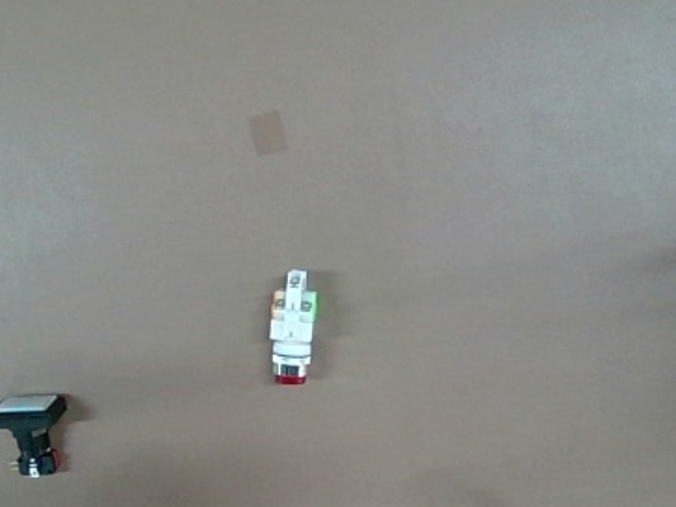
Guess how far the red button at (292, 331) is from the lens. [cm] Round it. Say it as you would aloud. fifty-one centimetres
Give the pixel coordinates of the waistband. not in view
